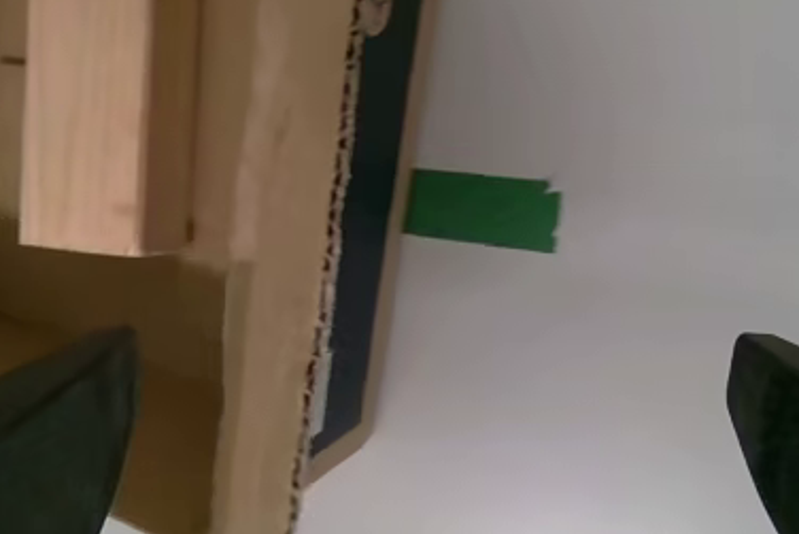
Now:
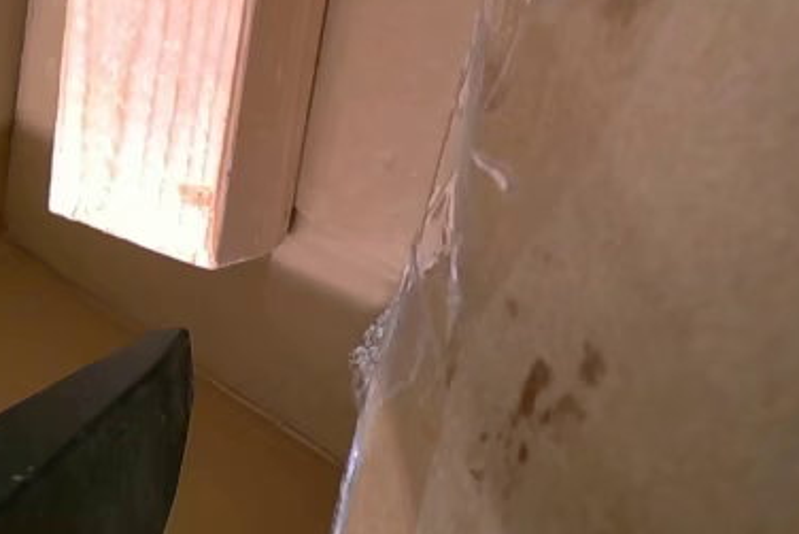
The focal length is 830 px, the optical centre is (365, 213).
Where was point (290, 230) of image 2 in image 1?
[189, 238]
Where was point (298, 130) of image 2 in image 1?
[186, 169]
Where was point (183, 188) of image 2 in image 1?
[115, 206]
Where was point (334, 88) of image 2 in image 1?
[207, 138]
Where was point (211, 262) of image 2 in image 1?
[139, 252]
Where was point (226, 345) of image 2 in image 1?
[150, 337]
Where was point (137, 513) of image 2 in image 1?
on the gripper
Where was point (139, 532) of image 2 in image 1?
on the gripper
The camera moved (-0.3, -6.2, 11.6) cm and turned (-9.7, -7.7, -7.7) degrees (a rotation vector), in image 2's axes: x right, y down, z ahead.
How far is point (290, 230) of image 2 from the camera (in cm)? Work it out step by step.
In image 1: (189, 238)
Lens distortion: small
Without the rotation = (189, 238) rotated by (9.7, 7.7, 7.7) degrees = (309, 82)
Shift in y = 82 - 230 = -148 px
Pixels from centre = 82 - 213 = -131 px
Depth = (focal length * move down - pixels from centre * move ahead) / shift = (830 * (-6.2) - (-131) * 11.6) / (-148) = (-5146 - (-1519.6)) / (-148) = -3626.4 / (-148) = 24.5 cm
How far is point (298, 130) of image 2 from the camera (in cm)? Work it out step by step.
In image 1: (186, 169)
Lens distortion: small
Without the rotation = (186, 169) rotated by (9.7, 7.7, 7.7) degrees = (314, 11)
Shift in y = 11 - 130 = -119 px
Pixels from centre = 11 - 213 = -202 px
Depth = (focal length * move down - pixels from centre * move ahead) / shift = (830 * (-6.2) - (-202) * 11.6) / (-119) = (-5146 - (-2343.2)) / (-119) = -2802.8 / (-119) = 23.6 cm
